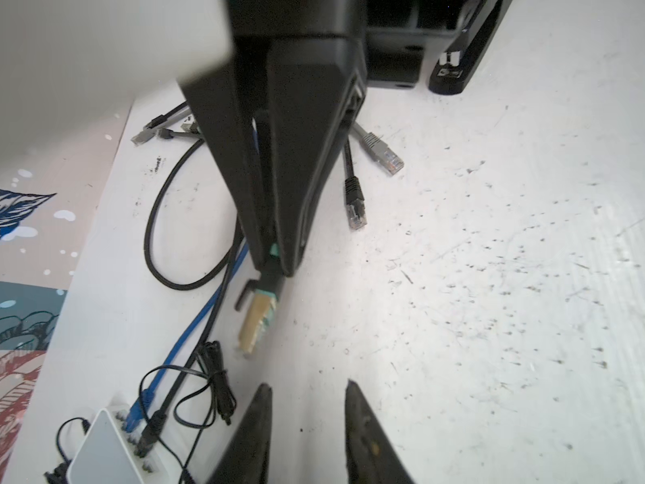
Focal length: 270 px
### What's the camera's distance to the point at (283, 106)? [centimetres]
I'd estimate 7.1 cm.

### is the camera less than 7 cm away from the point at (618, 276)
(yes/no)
no

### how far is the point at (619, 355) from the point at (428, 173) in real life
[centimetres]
Roughly 14.3 cm.

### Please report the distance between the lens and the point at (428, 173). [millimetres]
Maybe 219 mm.

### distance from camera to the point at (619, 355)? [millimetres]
About 150 mm from the camera.

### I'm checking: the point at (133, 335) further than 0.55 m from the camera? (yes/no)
no

